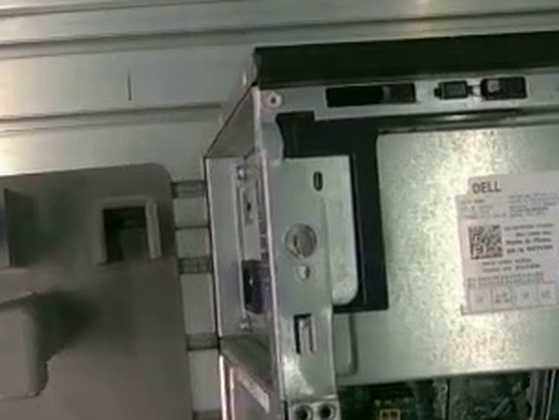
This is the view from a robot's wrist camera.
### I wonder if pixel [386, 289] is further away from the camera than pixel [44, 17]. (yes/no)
No.

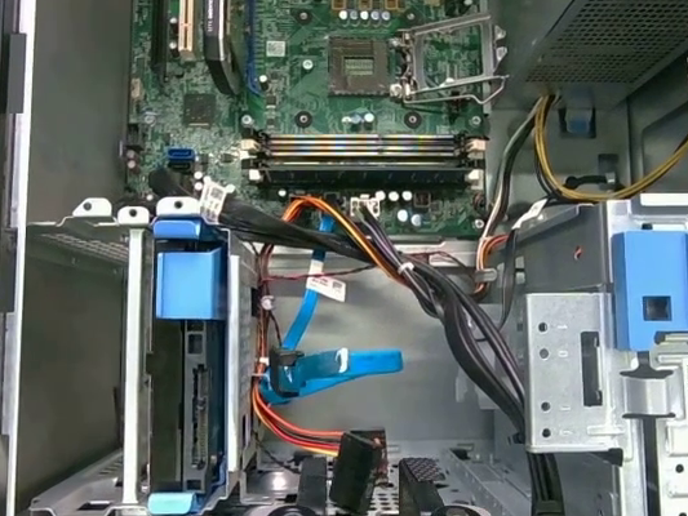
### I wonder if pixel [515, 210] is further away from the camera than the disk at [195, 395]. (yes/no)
Yes.

